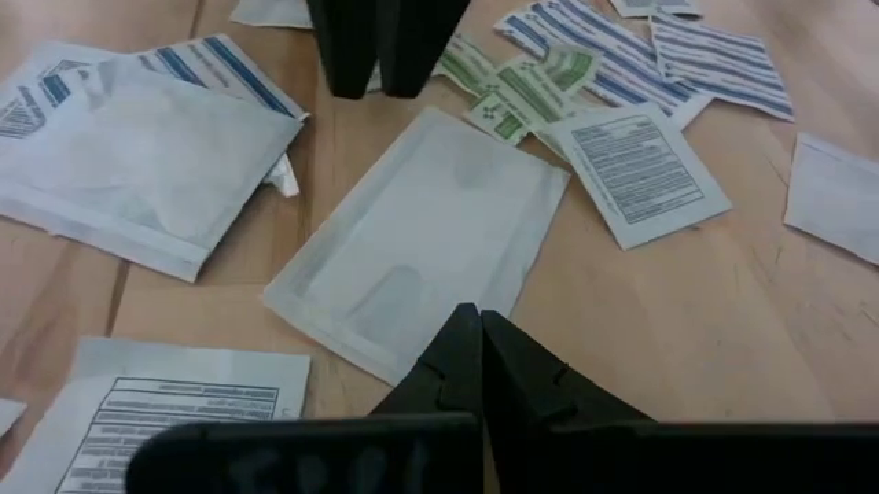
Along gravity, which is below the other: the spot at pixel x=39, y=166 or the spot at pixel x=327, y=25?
The spot at pixel x=39, y=166
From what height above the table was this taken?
Around 10.2 cm
